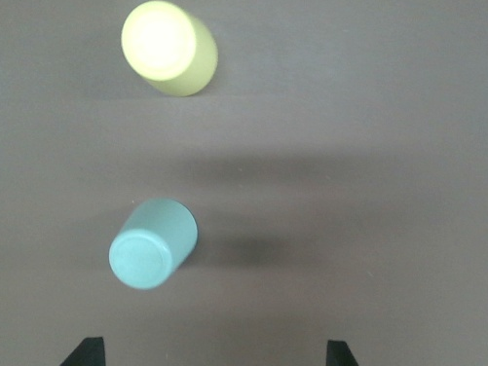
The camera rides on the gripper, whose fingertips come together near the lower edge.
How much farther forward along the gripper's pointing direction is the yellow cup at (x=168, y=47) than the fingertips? 135 millimeters
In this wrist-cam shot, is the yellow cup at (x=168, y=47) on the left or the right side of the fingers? left
